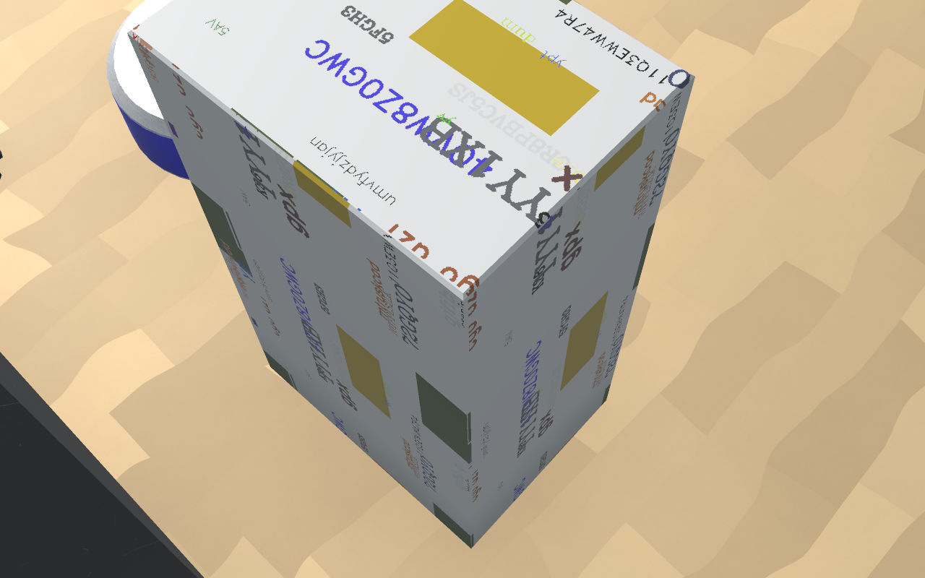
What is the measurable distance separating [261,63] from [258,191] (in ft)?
0.10

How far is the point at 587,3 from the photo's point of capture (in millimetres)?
441

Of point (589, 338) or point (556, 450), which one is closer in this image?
point (589, 338)

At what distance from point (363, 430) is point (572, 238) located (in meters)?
0.14

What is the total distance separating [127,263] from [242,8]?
190 mm

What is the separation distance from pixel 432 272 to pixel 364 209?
0.02 meters

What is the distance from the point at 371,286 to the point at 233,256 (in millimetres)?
84

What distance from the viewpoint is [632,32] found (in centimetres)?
43.2

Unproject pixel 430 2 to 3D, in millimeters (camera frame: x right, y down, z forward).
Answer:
(-7, -60, 214)

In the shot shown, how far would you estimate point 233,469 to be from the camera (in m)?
0.34

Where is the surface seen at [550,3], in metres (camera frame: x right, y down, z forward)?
(0.018, -0.060, 0.214)

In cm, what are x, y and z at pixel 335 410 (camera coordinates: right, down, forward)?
(-4.1, 3.9, 32.8)

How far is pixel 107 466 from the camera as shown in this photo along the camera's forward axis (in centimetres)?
34.2

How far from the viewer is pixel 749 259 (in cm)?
37.7

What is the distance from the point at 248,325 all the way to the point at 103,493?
0.18 m

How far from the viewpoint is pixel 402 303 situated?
0.673ft

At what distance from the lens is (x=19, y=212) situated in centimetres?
39.2

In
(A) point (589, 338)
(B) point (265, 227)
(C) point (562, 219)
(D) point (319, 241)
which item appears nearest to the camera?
(C) point (562, 219)

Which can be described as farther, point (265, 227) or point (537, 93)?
point (265, 227)

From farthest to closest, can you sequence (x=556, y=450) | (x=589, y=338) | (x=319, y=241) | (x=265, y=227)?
(x=556, y=450) → (x=589, y=338) → (x=265, y=227) → (x=319, y=241)

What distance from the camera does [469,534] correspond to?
312 millimetres

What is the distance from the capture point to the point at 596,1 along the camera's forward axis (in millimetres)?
441
